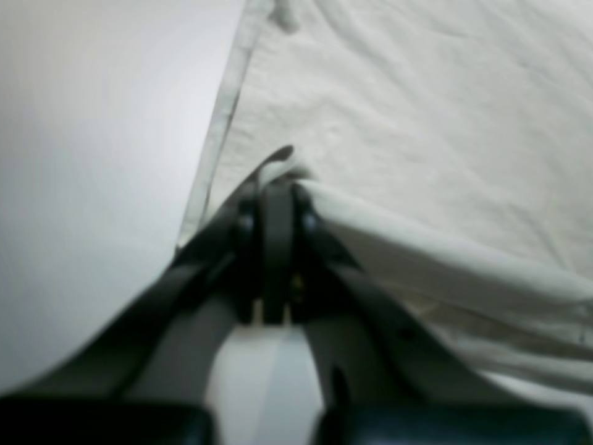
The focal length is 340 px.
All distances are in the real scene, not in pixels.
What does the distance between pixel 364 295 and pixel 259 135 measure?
0.167 metres

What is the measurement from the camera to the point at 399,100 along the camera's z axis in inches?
10.27

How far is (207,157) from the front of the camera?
0.677 ft

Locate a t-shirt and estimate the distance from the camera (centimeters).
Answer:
(439, 123), 26.9 centimeters

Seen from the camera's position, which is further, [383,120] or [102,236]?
[383,120]

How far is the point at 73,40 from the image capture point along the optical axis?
7.63 inches

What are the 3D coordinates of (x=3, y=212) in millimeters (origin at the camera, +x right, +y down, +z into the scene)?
(-157, -6, 166)

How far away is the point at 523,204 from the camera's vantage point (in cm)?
28.0

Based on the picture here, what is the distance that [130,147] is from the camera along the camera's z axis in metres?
0.193

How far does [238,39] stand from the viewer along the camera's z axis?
0.748 feet

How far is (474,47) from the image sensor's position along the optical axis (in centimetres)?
29.6

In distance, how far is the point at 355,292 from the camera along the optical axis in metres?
0.075

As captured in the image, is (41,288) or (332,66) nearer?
(41,288)

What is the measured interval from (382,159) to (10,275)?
0.238m

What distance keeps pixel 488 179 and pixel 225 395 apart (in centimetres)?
24.5

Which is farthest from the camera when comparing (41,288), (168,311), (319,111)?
(319,111)

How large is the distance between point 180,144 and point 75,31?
95mm

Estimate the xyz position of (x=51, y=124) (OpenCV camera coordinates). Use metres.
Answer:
(-0.141, -0.057, 0.181)
